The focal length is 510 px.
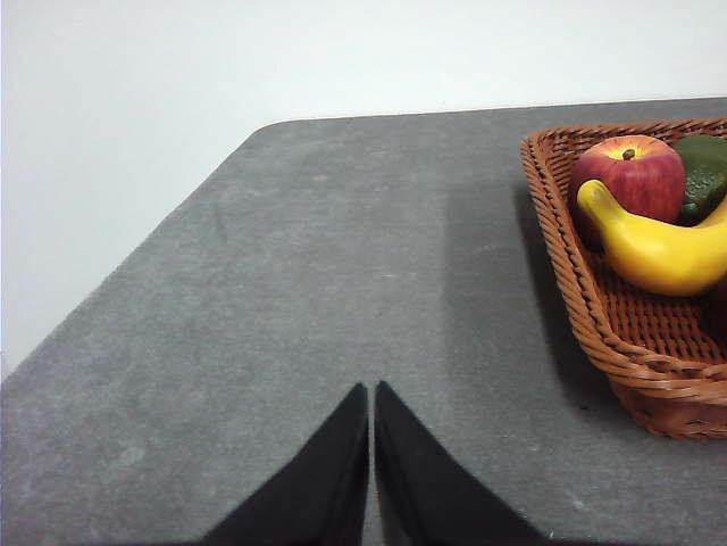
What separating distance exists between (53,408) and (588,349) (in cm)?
28.6

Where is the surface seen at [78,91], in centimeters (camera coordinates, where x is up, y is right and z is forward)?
(26.1, -42.1, 74.4)

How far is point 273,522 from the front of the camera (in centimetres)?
7.1

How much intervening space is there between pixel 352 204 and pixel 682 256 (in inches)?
11.16

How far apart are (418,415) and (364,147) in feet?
1.401

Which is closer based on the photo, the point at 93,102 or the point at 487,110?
the point at 487,110

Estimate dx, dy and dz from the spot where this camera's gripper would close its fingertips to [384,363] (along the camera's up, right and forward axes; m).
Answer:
(-0.023, 0.006, 0.179)

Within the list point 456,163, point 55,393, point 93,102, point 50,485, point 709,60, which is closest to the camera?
point 50,485

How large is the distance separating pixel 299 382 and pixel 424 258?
0.486 ft

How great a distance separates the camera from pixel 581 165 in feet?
1.104

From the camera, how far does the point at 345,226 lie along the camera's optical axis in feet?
1.470

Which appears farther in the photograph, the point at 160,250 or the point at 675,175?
the point at 160,250

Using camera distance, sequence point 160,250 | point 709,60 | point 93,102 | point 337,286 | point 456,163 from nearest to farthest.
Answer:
point 337,286, point 160,250, point 456,163, point 709,60, point 93,102

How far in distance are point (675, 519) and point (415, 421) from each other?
0.565 feet

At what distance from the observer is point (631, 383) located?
19.9 centimetres

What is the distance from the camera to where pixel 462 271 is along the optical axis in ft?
1.226

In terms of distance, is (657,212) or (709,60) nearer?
(657,212)

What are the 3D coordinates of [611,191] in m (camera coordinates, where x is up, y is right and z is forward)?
(0.050, 0.146, 0.315)

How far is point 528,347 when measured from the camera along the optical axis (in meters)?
0.301

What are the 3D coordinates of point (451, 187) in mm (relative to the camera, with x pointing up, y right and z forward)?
(83, 77, 497)

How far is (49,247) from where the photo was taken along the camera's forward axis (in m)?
0.862

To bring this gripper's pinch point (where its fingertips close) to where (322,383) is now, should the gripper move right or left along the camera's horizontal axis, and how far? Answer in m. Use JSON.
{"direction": "left", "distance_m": 0.029}

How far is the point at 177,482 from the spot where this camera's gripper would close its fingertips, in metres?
0.169

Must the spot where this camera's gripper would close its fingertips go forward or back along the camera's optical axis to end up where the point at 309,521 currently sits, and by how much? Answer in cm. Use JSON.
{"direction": "back", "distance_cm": 5.2}

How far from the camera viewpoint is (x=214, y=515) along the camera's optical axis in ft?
0.754

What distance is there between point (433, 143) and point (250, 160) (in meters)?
0.224

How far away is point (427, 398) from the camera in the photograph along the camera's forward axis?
0.904 ft
